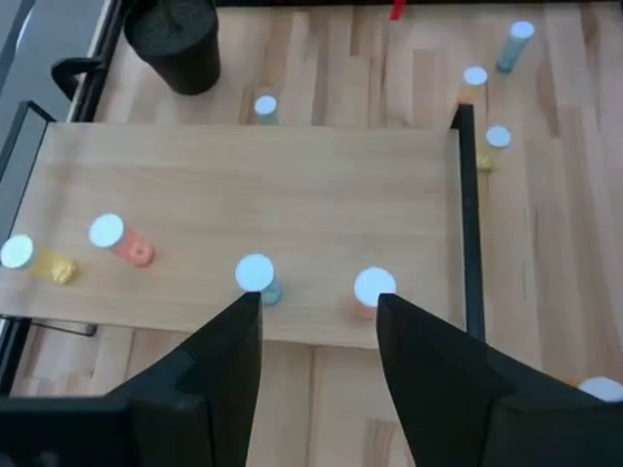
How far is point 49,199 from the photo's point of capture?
14.96 inches

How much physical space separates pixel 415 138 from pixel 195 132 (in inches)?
8.07

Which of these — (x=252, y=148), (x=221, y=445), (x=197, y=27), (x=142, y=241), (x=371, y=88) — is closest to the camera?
(x=221, y=445)

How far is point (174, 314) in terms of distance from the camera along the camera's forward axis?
1.099 feet

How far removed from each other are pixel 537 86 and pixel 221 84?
16.71 inches

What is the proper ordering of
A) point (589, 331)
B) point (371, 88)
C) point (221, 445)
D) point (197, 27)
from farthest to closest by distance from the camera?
point (371, 88) → point (197, 27) → point (589, 331) → point (221, 445)

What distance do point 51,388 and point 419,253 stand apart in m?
0.435

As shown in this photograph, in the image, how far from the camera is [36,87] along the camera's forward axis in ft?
5.638

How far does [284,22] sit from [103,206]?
1.358 feet

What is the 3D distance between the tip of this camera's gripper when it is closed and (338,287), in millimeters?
230

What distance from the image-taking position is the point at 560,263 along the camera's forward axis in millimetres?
481

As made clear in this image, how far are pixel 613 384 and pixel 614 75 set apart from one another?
1.324 ft

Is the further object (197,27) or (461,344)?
(197,27)

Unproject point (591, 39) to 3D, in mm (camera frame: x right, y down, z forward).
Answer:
(373, -260, 588)

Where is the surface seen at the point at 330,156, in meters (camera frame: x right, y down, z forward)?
(0.016, -0.069, 0.380)

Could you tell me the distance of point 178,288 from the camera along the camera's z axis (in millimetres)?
343

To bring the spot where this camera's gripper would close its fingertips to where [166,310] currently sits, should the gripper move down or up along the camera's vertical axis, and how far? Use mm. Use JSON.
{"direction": "down", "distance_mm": 43}

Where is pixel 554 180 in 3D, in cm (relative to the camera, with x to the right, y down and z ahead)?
(28.7, -6.2, 51.6)

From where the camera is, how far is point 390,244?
34.8 cm

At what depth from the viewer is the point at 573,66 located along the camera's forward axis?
0.574 metres

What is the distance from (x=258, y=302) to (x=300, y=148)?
11.82 inches

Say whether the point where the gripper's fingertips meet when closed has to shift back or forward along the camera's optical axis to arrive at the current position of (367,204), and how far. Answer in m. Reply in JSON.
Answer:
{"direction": "forward", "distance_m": 0.252}

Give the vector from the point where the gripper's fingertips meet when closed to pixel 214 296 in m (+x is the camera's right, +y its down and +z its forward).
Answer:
(-0.082, 0.031, 0.229)

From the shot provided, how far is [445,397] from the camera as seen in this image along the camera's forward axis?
0.071 metres

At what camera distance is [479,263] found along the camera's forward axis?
30.6cm

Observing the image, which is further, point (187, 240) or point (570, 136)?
point (570, 136)
